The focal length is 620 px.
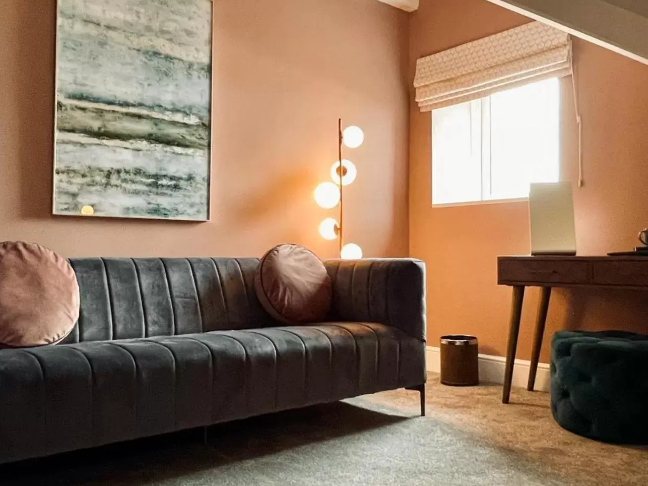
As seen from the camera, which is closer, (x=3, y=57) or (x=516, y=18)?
(x=3, y=57)

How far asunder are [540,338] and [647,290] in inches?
34.0

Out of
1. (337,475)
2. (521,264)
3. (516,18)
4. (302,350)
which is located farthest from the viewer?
(516,18)

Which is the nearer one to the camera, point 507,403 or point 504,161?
point 507,403

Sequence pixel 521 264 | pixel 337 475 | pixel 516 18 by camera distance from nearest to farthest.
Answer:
1. pixel 337 475
2. pixel 521 264
3. pixel 516 18

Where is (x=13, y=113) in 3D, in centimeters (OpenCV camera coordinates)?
(-136, -57, 274)

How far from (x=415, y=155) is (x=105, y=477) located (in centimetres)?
298

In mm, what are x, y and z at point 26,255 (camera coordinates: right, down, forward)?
(-1112, 47, 2338)

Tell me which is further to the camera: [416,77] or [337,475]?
[416,77]

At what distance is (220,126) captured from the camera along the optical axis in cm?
341

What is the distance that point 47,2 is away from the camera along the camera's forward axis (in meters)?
2.84

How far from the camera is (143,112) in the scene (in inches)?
122

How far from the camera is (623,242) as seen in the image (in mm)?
3181

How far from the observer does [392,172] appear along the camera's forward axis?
169 inches

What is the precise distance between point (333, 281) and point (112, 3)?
1.72 meters

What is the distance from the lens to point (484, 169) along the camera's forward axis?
4015 millimetres

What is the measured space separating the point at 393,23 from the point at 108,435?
3361mm

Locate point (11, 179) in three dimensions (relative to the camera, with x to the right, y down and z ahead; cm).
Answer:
(-137, -28, 273)

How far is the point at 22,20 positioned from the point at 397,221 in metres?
2.54

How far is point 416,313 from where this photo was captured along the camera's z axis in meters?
2.84

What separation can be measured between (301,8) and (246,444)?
2.60 m

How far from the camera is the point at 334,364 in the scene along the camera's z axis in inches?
100

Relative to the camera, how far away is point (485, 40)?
12.5ft
